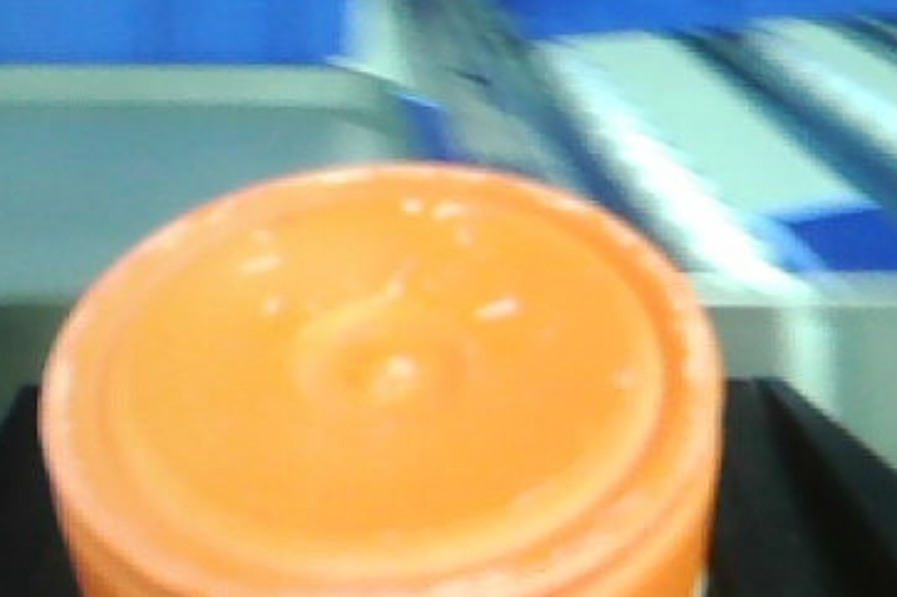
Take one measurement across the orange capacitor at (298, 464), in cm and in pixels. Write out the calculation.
True span ≈ 4.3 cm
Opposite edges: (45, 464), (719, 464)
Span in pixels = 719 − 45 = 674 px
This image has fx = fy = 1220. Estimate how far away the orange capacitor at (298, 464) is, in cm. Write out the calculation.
Depth = focal length × true span ÷ span in pixels = 1220 × 4.3 ÷ 674 = 7.8 cm
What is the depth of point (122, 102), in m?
0.58
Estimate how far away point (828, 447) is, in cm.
10.3
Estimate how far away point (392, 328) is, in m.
0.09
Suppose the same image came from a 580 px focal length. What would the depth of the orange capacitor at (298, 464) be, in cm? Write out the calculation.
Depth = focal length × true span ÷ span in pixels = 580 × 4.3 ÷ 674 = 3.7 cm
